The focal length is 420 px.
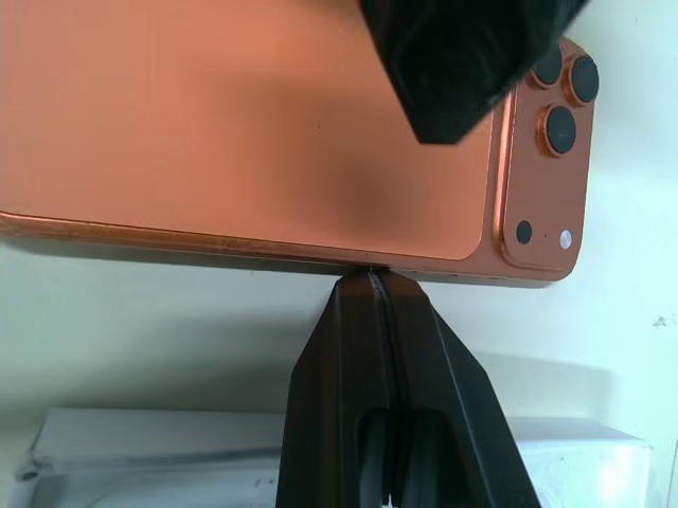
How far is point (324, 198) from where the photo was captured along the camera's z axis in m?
0.08

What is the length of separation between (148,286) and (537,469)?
108 millimetres

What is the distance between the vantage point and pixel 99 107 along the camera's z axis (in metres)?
0.07

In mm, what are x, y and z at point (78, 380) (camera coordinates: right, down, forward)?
(-50, 25, 81)

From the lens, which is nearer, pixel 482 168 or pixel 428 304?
pixel 428 304

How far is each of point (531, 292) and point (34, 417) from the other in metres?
0.13

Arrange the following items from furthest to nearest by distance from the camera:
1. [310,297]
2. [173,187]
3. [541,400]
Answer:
[541,400] → [310,297] → [173,187]

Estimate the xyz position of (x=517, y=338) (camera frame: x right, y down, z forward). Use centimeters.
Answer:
(5.6, 2.6, 12.5)

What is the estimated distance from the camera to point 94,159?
6.8cm

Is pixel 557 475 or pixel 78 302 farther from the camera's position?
pixel 557 475

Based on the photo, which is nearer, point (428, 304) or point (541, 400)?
point (428, 304)

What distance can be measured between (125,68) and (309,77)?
0.106 feet

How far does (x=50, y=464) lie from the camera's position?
63 mm

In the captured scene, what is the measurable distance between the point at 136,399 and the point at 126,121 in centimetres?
5.4

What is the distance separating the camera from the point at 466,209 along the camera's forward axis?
0.331 ft

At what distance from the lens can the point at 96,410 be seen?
0.08m

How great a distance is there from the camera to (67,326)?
8.0 centimetres

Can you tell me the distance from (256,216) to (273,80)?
0.03 m

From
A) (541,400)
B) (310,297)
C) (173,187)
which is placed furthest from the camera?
(541,400)

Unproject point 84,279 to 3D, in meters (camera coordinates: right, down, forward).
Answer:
(-0.048, 0.005, 0.080)

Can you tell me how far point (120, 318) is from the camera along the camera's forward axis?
0.275 ft

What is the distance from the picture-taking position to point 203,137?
0.07 m

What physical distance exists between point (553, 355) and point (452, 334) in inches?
3.30
